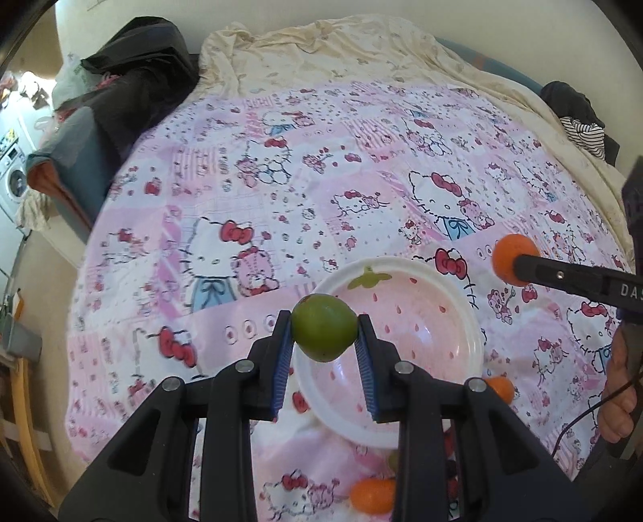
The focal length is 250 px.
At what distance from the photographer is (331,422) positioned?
0.583 ft

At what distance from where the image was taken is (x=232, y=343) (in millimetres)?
226

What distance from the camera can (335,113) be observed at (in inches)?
18.89

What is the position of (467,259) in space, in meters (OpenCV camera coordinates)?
(0.184, 0.002, 0.279)

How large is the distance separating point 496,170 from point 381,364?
0.51 metres

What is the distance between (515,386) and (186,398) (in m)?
0.32

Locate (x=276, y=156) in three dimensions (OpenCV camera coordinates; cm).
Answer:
(-7.8, -16.9, 38.6)

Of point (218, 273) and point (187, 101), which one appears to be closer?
point (218, 273)

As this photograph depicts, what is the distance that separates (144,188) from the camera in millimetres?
285

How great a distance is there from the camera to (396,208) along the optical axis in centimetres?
32.7

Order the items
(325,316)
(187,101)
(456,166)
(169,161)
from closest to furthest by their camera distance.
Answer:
(325,316) → (169,161) → (456,166) → (187,101)

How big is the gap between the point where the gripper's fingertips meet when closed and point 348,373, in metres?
0.13

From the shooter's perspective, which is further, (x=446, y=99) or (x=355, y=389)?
(x=446, y=99)

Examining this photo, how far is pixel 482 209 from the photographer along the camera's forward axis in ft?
1.08

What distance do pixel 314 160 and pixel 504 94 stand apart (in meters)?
0.83

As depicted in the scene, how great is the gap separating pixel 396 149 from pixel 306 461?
0.47m

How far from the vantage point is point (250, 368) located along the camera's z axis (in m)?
0.08

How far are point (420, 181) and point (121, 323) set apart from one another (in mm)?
452

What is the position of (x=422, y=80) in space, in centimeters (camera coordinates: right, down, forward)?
(39.4, -70.0, 73.4)

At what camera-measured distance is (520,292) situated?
0.26 m

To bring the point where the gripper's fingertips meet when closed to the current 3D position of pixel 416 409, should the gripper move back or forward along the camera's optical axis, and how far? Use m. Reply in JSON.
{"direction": "back", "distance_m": 0.073}

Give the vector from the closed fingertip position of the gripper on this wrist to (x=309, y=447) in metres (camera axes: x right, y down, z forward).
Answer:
(-0.012, 0.132, 0.040)

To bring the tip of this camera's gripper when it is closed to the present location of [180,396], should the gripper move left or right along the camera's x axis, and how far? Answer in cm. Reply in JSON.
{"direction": "left", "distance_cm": 4.5}

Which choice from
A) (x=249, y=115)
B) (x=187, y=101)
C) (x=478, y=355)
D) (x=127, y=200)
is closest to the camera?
(x=478, y=355)

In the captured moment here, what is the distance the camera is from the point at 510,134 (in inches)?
20.27

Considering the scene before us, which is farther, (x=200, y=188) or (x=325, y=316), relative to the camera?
(x=200, y=188)

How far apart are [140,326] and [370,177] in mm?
368
